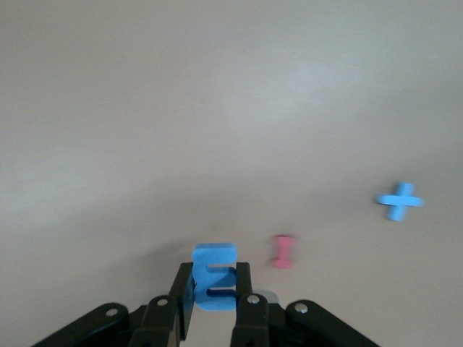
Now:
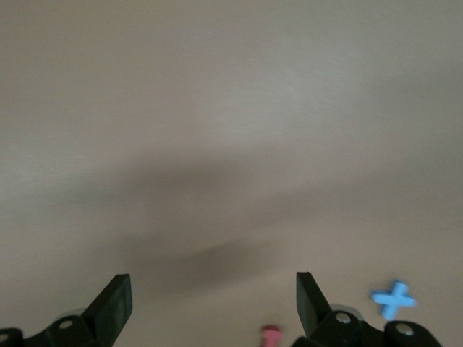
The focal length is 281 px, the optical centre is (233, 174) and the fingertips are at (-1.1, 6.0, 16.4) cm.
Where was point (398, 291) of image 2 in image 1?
[404, 191]
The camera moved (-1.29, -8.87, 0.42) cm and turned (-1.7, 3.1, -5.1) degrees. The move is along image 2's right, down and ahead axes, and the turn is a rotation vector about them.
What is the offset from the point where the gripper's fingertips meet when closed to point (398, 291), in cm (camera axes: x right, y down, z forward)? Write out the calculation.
In image 1: (404, 191)
Lens distortion: small
Corrected for the turn = (404, 191) rotated by (1.7, -3.1, 5.1) degrees = (382, 196)
Parallax in y = 196 - 291 = -95 px
Pixels from centre = 196 - 174 = 22 px
Depth = (focal length * move down - pixels from centre * move ahead) / parallax = (281 * (-8.87) - 22 * 0.42) / (-95) = (-2492.47 - 9.24) / (-95) = -2501.71 / (-95) = 26.3 cm
Right of the camera: about 15.7 cm
Down from the camera: about 11.1 cm
Offset = (right, down, depth) - fingertips = (15.7, 11.1, 26.3) - (-1.1, 6.0, 16.4) = (16.8, 5.1, 9.9) cm
Would the fingertips close on that exact spot? no
